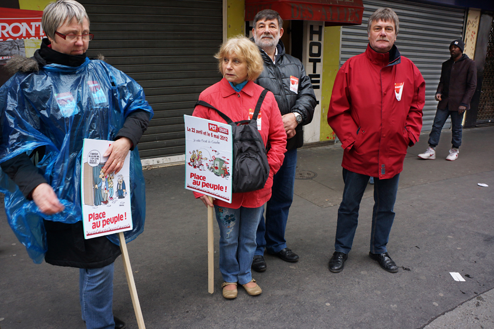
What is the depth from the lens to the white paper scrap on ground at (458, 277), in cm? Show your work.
Edges: (449, 272), (465, 280)
Real span parallel to the image plane ≈ 15.2 cm
Span in the image = sqrt((465 - 449)^2 + (280 - 272)^2) = 18 px
Focal length ≈ 380 px
Distance from the camera = focal length * real span / span in the image = 380 * 15.2 / 18 = 320.9 cm
